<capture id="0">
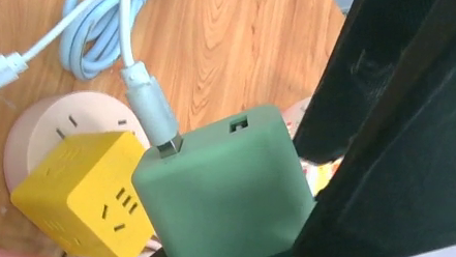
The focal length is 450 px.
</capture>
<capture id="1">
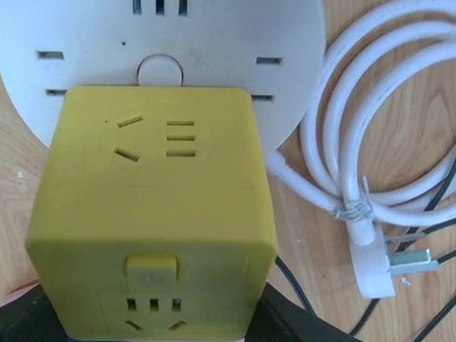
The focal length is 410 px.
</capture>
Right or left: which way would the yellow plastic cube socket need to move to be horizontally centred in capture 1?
right
